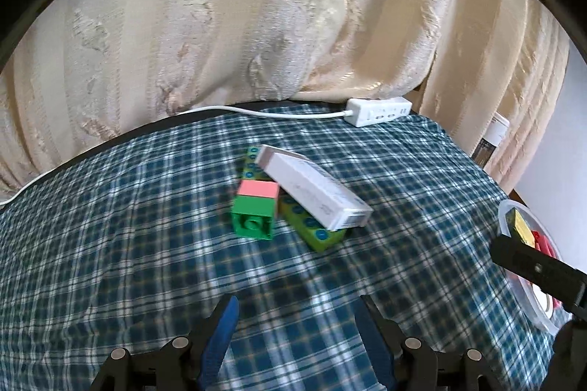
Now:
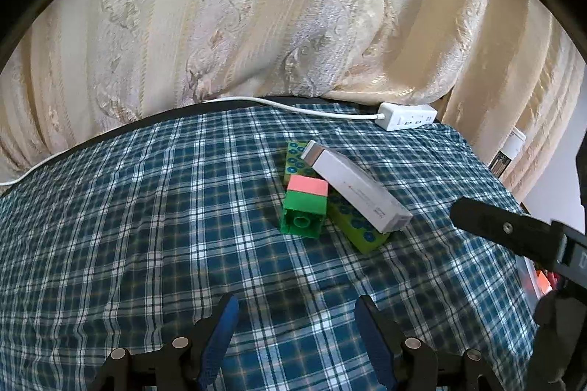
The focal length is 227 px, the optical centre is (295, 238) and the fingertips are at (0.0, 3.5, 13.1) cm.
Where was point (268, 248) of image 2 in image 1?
[224, 251]
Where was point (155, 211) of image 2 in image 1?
[127, 224]
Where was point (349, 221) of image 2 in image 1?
[302, 220]
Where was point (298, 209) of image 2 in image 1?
[247, 213]
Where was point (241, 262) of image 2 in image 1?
[198, 266]
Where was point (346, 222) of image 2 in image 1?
[300, 222]
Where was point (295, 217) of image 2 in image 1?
[246, 220]
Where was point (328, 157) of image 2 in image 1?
[278, 160]
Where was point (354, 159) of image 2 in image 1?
[316, 159]
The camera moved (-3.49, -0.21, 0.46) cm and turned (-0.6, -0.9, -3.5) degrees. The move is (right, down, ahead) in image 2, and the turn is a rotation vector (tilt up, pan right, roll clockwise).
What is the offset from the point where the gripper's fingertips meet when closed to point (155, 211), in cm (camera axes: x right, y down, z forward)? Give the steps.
Match in image 1: (127, 224)
Lens distortion: too large to triangulate
Depth by eye ≈ 18.3 cm
Right of the camera ≈ -13.2 cm
Down from the camera ≈ -2.5 cm
From the fingertips = (right, down, depth) − fingertips = (-13.2, -2.5, 18.3) − (0.0, 3.5, 13.1) = (-13.2, -6.0, 5.2) cm
Between the fingers? no
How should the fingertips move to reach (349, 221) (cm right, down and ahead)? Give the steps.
Match in image 1: (302, 220)
Lens distortion: small
Corrected for the turn = (302, 220) rotated by (0.6, 0.9, 3.5) degrees = (307, 218)
Shift in x = 307 − 349 = -42 px
Pixels from centre = 307 − 295 = 12 px
Depth = (focal length × move right − pixels from centre × move ahead) ÷ shift = (227 × (-3.49) − 12 × 0.46) ÷ (-42) = (-792.23 − 5.52) ÷ (-42) = -797.75 ÷ (-42) = 19.0 cm
Right of the camera = (x − centre x) × depth ÷ focal length = (349 − 295) × 19.0 ÷ 227 = 4.5 cm
Down from the camera = (y − centre y) × depth ÷ focal length = (221 − 238) × 19.0 ÷ 227 = -1.4 cm
From the fingertips = (right, down, depth) − fingertips = (4.5, -1.4, 19.0) − (0.0, 3.5, 13.1) = (4.5, -4.9, 5.9) cm
Between the fingers? no
